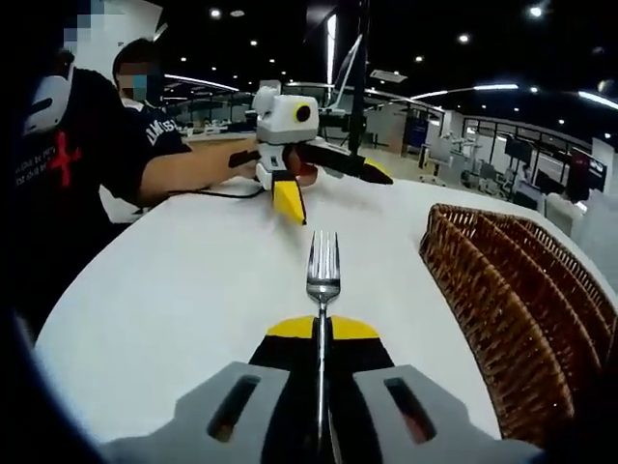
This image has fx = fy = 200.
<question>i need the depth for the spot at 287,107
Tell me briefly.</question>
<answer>The camera sees the spot at 287,107 at a depth of 21.5 cm.</answer>
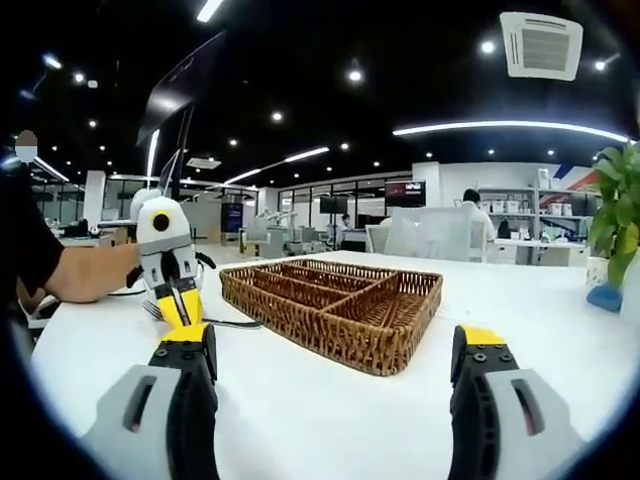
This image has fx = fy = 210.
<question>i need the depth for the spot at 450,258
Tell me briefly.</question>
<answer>The camera sees the spot at 450,258 at a depth of 85.5 cm.</answer>
